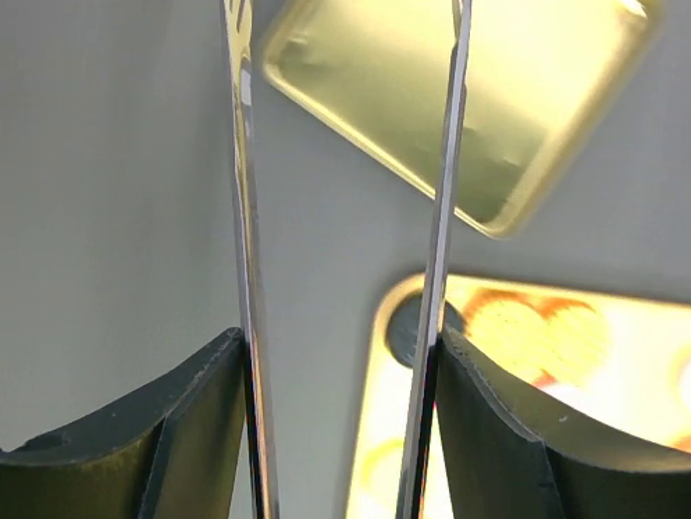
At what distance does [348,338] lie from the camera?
1.064 feet

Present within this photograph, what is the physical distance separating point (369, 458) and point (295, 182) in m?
0.170

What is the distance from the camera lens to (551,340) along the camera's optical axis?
0.326 metres

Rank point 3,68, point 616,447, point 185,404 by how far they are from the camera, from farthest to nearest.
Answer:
point 3,68
point 185,404
point 616,447

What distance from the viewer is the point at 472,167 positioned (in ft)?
1.061

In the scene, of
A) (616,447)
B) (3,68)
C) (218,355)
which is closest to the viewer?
(616,447)

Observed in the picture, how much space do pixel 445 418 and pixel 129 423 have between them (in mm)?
75

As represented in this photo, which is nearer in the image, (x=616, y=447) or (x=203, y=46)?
(x=616, y=447)

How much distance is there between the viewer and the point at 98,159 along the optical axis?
0.986ft

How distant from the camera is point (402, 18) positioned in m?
0.313

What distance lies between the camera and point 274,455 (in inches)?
12.69

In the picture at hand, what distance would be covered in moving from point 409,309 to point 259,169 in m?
0.118

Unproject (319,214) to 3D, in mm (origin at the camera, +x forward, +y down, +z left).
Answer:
(317, -26, 16)

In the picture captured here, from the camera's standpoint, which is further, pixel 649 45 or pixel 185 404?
pixel 649 45

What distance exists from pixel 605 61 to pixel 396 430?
0.837 ft

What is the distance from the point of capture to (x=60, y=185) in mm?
299

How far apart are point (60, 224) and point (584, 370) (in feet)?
1.049

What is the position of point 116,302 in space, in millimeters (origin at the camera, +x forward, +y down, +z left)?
(307, 25, 131)

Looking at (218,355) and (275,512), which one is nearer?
(218,355)

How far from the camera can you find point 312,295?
32.0 cm

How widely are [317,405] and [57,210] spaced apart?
186 mm

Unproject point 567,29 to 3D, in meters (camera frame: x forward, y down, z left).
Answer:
(0.324, -0.136, -0.132)

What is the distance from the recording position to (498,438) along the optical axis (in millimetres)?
85
